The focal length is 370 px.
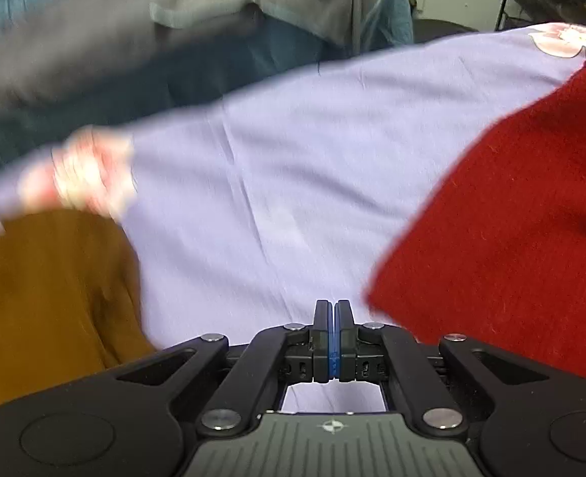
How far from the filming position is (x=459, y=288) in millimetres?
228

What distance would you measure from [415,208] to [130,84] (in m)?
0.559

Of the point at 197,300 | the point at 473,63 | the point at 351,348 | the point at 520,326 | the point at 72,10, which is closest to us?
the point at 351,348

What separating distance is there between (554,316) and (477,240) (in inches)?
3.07

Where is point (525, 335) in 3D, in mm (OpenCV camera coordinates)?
(146, 64, 201)

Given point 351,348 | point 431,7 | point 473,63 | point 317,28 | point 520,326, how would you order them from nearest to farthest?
point 351,348, point 520,326, point 473,63, point 317,28, point 431,7

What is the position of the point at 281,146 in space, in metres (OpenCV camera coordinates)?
(-0.011, -0.080, 0.325)

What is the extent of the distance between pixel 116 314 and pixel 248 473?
23.8cm

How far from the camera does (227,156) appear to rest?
12.96 inches

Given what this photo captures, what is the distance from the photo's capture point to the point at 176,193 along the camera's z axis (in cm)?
31.7

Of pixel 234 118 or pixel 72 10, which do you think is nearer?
pixel 234 118

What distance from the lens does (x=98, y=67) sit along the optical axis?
0.562m

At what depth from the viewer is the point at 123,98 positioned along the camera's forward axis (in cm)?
61.7

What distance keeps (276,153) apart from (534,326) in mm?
246

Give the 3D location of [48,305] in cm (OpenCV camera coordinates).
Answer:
(-20.6, 5.8, 26.3)

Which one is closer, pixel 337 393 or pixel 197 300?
pixel 337 393

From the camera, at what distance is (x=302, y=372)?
0.310 ft

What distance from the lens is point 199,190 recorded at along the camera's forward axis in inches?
12.38

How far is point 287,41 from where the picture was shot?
51.5 centimetres

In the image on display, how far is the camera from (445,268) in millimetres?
237

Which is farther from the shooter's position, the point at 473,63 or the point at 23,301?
the point at 473,63

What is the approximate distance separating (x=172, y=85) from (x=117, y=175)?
320 millimetres

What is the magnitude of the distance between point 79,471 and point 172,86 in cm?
64.9
